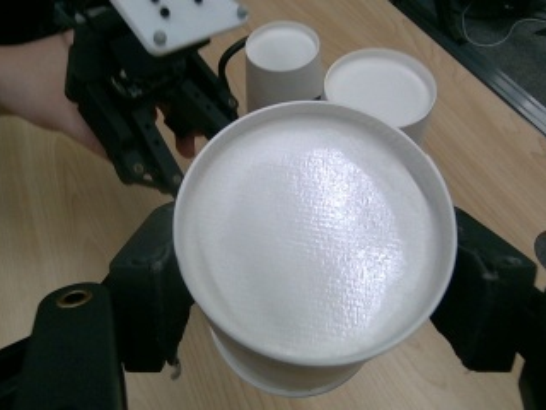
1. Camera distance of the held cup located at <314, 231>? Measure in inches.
3.1 in or so.
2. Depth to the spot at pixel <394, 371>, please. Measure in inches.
11.6 in, roughly.
